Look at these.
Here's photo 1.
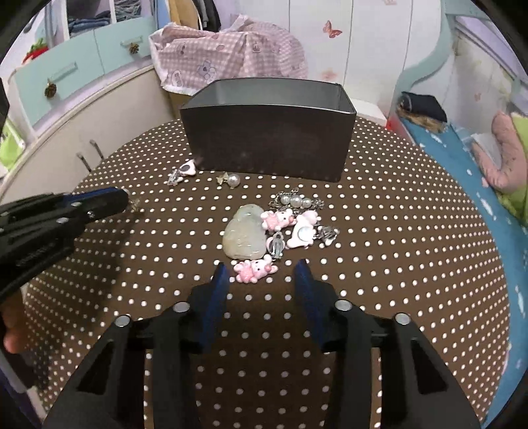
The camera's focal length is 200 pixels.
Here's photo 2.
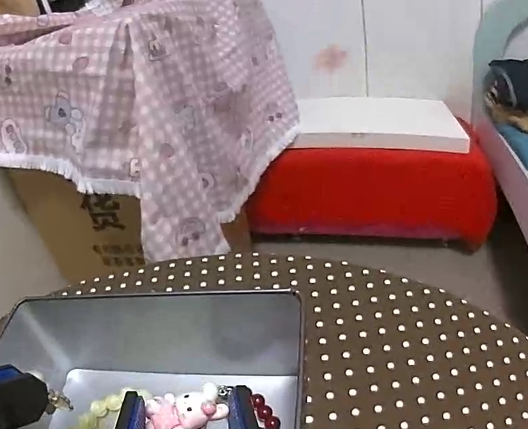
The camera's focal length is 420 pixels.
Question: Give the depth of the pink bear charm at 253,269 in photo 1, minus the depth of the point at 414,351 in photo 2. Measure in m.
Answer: -0.091 meters

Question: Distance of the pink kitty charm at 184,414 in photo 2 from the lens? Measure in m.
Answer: Roughly 0.111 meters

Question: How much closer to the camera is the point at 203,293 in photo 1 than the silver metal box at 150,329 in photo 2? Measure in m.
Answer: 0.105 meters

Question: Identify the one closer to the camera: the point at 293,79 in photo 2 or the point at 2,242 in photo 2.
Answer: The point at 2,242 in photo 2

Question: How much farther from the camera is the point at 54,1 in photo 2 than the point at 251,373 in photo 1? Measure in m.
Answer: 0.944 meters

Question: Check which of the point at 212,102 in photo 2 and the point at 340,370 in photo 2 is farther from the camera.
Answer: The point at 212,102 in photo 2

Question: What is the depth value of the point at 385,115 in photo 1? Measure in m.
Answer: Roughly 1.178 meters

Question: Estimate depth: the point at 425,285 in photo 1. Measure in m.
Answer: Roughly 0.110 meters

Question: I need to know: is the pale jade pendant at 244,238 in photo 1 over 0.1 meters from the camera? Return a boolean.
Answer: True

